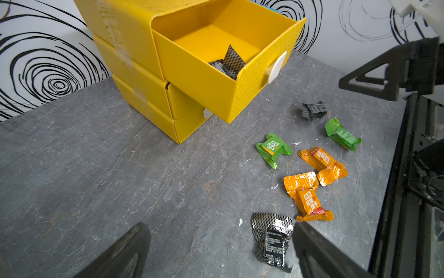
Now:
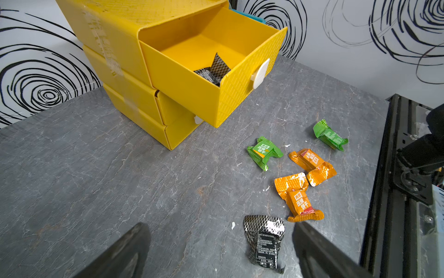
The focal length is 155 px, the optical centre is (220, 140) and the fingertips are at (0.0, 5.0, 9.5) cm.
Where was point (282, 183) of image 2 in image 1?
[291, 182]
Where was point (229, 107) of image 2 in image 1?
[242, 102]
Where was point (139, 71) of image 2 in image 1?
[150, 62]
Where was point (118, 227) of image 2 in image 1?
[127, 218]
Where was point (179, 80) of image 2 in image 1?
[193, 72]
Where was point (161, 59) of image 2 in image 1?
[174, 50]
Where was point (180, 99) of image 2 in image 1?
[193, 92]
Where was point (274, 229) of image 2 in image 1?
[282, 227]
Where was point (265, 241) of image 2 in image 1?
[273, 239]
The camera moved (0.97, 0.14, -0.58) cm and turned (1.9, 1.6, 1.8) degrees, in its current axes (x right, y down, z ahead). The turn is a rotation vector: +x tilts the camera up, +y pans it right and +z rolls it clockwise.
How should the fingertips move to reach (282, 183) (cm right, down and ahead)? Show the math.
Same point in image 1: (291, 182)
Lens distortion: small
Without the rotation = (291, 182) rotated by (-1.9, -1.6, -1.8) degrees = (288, 185)
Disparity in x = 288 - 282 = 6 px, too small to triangulate
Depth: about 31.2 cm
Right of the camera: about 12.5 cm
Down from the camera: about 8.2 cm
Offset = (right, down, depth) - fingertips = (12.5, 8.2, 31.2) - (0.0, 5.0, 9.5) = (12.5, 3.2, 21.7) cm
Would the fingertips close on that exact spot? no
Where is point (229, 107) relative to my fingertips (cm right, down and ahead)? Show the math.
Same point in image 1: (242, 102)
Lens distortion: small
Without the rotation = (242, 102) rotated by (-1.9, -1.6, -1.8) degrees = (236, 107)
Disparity in x = 236 - 229 = 7 px, too small to triangulate
Depth: about 20.2 cm
Right of the camera: about 1.2 cm
Down from the camera: about -4.0 cm
Offset = (right, down, depth) - fingertips = (1.2, -4.0, 20.2) - (0.0, 5.0, 9.5) = (1.2, -9.0, 10.7) cm
Would the fingertips close on that exact spot? no
